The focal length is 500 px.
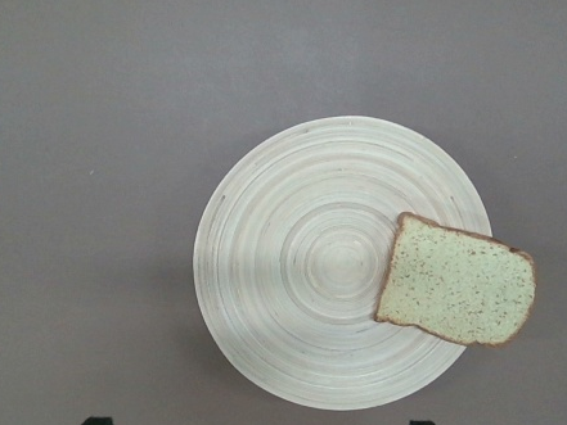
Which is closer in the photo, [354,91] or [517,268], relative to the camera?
[517,268]

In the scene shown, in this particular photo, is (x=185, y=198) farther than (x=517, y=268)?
Yes

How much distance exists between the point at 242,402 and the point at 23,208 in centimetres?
31.2

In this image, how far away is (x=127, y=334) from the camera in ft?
1.762

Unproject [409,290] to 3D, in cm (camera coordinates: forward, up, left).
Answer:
(49.6, -7.9, -12.7)

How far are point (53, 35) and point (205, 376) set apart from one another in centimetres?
38.4

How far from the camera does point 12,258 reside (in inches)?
20.76

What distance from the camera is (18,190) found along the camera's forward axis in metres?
0.519

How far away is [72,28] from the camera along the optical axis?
500mm

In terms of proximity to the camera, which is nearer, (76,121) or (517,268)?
(517,268)

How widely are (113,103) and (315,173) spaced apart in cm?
21.4

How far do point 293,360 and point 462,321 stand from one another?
176 mm

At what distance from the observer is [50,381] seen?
543 mm

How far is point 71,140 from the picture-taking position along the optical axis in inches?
20.19

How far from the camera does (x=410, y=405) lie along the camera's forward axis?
1.790 feet

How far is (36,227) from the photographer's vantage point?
0.523 metres

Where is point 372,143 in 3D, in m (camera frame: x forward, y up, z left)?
(0.486, 0.067, -0.086)

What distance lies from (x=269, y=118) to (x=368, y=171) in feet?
0.371

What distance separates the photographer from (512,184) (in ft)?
1.689

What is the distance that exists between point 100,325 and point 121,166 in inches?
6.83

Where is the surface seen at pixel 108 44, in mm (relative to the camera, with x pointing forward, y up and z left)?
(502, 165, 172)
